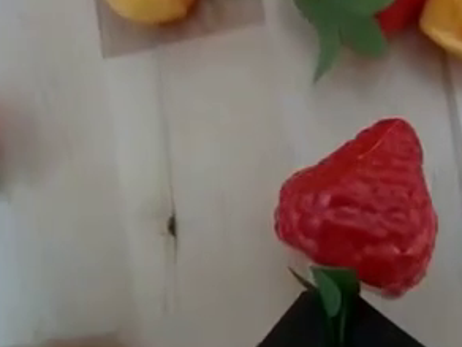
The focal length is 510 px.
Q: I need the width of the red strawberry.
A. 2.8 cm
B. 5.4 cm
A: A
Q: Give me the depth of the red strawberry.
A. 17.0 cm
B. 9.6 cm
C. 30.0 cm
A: B
